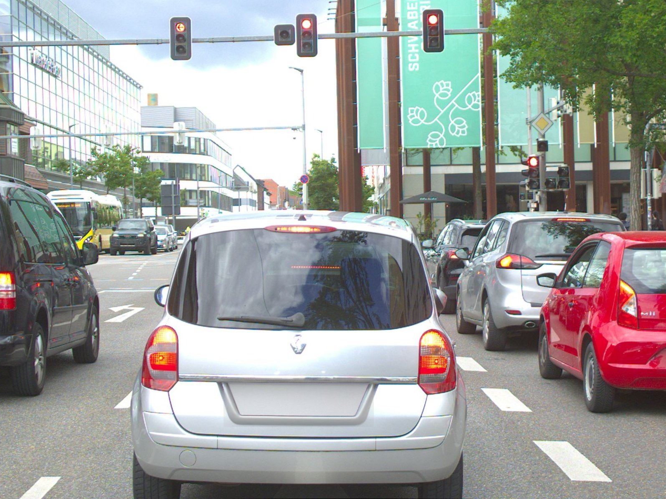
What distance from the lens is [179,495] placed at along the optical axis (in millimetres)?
7117

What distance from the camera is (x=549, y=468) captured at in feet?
29.3

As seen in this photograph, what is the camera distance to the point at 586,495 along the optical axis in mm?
8115

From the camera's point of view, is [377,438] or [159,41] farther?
[159,41]

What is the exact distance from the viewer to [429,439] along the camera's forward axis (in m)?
6.67

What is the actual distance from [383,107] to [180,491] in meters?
58.2

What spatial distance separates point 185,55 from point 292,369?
92.9 feet

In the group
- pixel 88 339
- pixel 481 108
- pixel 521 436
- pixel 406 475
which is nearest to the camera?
pixel 406 475

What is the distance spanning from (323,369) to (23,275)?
5052 mm

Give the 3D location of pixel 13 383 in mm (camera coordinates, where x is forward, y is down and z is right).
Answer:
(11717, 1092, -2624)

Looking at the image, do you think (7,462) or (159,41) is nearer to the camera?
(7,462)

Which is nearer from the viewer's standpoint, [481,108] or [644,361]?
[644,361]

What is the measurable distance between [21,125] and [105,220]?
7090 millimetres

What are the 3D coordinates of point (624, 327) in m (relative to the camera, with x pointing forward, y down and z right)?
(11.12, 0.60, 2.28)

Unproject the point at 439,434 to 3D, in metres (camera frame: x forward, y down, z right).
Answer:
(6.74, 0.87, 0.50)

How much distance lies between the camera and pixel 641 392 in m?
11.0

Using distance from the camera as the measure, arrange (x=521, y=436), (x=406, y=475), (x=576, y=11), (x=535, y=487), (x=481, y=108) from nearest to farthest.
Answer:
(x=406, y=475), (x=535, y=487), (x=521, y=436), (x=576, y=11), (x=481, y=108)

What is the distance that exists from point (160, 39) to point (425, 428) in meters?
29.1

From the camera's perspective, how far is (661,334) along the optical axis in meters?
11.0

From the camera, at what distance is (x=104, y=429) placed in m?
10.3

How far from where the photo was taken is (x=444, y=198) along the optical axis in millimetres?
74757

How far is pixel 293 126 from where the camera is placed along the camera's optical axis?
2568 inches

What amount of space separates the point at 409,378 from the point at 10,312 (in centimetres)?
523
